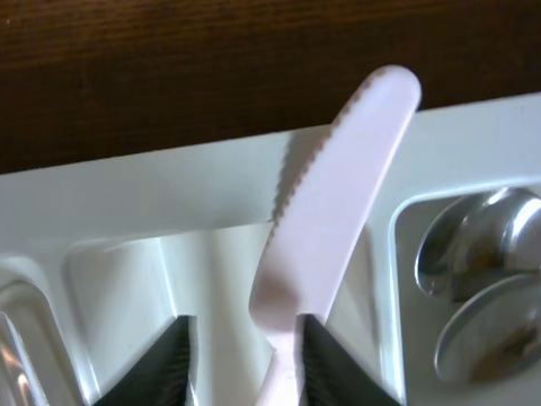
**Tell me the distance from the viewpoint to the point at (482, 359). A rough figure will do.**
The depth is 14 cm.

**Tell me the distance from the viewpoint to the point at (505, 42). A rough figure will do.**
The depth is 13 cm.

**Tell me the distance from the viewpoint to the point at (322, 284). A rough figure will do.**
The depth is 9 cm.

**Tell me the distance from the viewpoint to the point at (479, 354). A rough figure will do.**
The depth is 14 cm.

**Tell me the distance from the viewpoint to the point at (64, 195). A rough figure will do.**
The depth is 9 cm.

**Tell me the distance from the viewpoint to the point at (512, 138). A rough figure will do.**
The depth is 9 cm.

